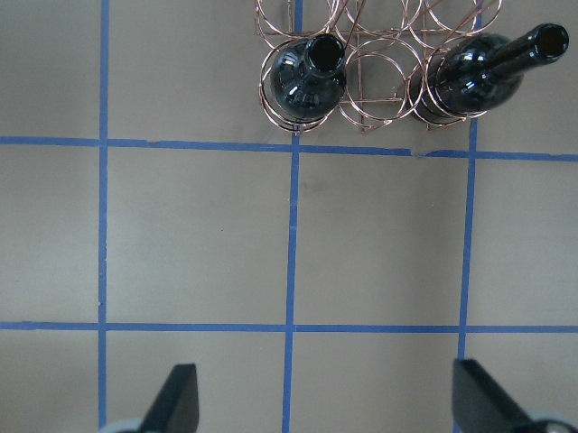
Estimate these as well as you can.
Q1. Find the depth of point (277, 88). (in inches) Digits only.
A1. 14.9

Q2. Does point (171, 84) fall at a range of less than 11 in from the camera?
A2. no

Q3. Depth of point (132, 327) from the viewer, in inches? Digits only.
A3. 21.4

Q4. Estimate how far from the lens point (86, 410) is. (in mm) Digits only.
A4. 547

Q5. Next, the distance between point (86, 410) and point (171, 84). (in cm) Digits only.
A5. 44.1

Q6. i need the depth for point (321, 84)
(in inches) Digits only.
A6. 14.1

